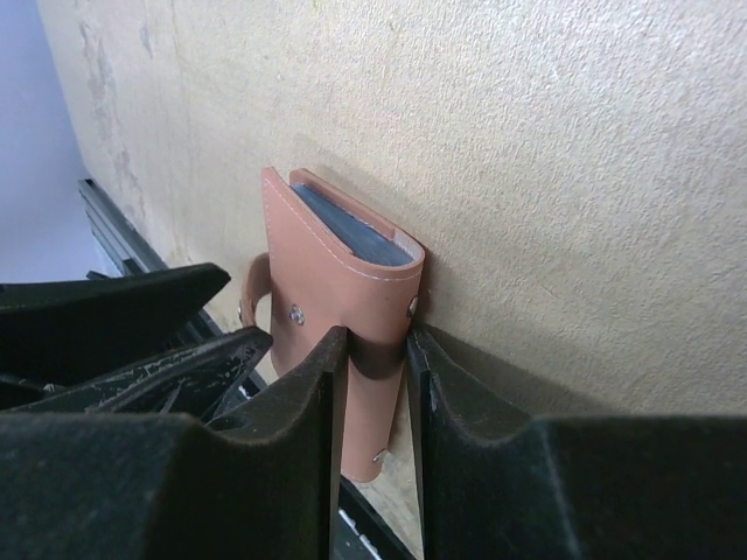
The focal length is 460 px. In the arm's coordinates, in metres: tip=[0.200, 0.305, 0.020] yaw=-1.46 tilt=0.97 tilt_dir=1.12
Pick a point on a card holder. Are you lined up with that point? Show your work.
Card holder: pixel (339, 265)
Going straight down, the gripper lands at: (377, 334)
Gap right in the picture ≈ -0.001 m
Gap up in the picture ≈ 0.027 m
Picture right, in the arm's axes = (cos(yaw), sin(yaw)) = (cos(-1.46), sin(-1.46)) = (0.111, -0.994)
Picture up, in the arm's axes = (-sin(yaw), cos(yaw)) = (0.994, 0.111)
Move = gap right · picture right + gap up · picture up = -0.001 · (0.111, -0.994) + 0.027 · (0.994, 0.111) = (0.027, 0.004) m
New position = tip + move = (0.200, 0.305) + (0.027, 0.004) = (0.227, 0.309) m
Length of the move = √(0.027² + 0.004²) = 0.027 m
Lined up (within 0.02 m)? 0.027 ≥ 0.02, so no
